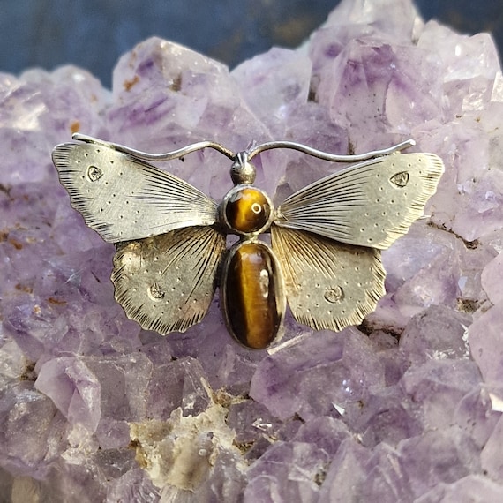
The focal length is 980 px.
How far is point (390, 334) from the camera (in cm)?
13.7
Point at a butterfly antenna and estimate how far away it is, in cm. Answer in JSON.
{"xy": [326, 153], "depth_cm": 13.4}
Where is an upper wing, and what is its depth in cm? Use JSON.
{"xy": [366, 199], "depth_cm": 12.9}
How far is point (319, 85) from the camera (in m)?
0.16
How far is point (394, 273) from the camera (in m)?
0.13
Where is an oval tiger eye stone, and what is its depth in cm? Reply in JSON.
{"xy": [253, 295], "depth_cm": 12.6}
